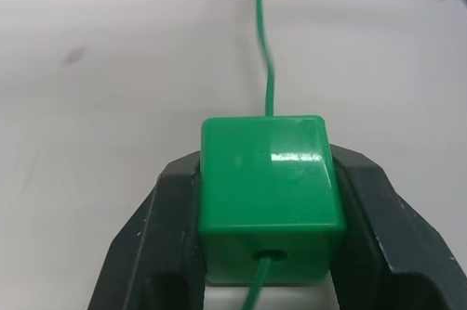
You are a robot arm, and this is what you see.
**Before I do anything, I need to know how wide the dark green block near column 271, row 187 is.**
2.7 cm

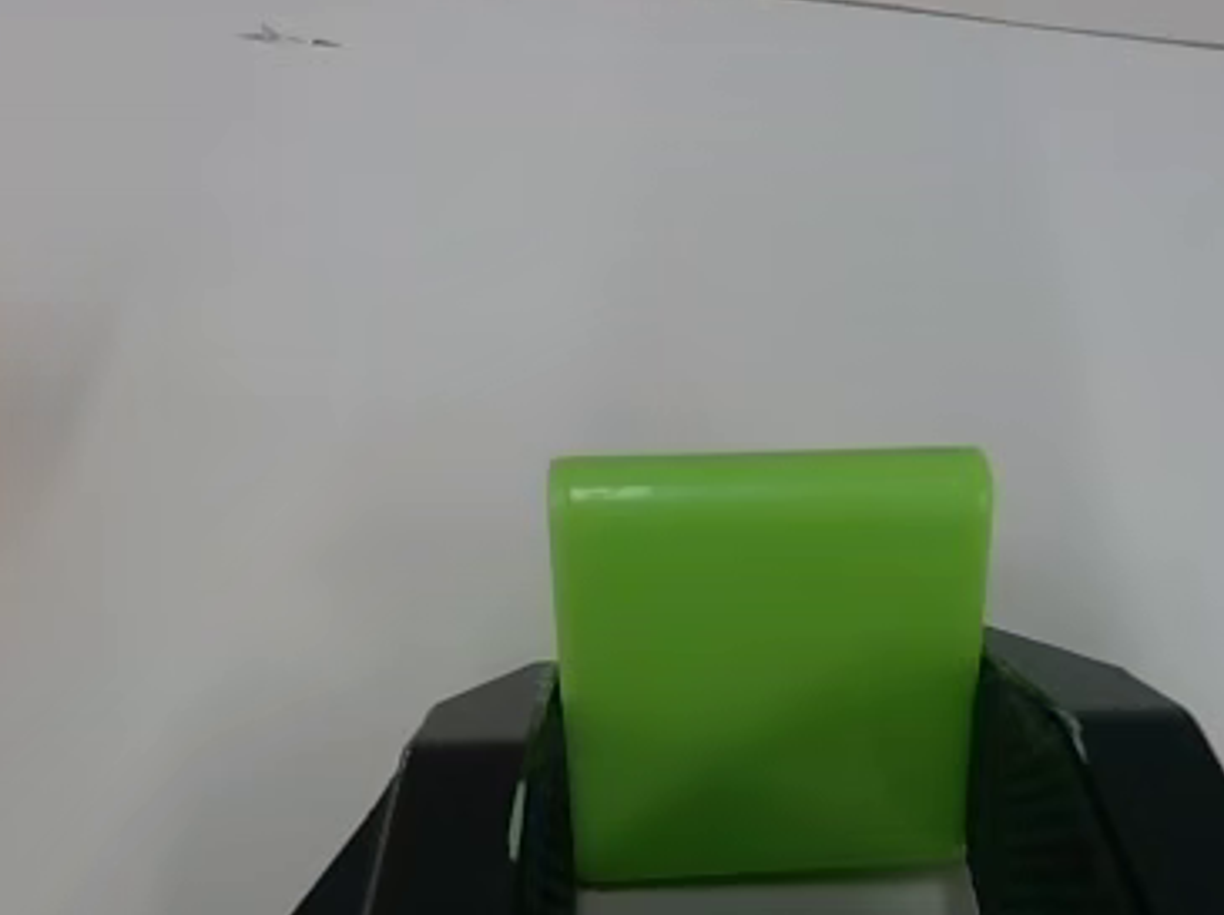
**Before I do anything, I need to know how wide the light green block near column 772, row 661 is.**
2.8 cm

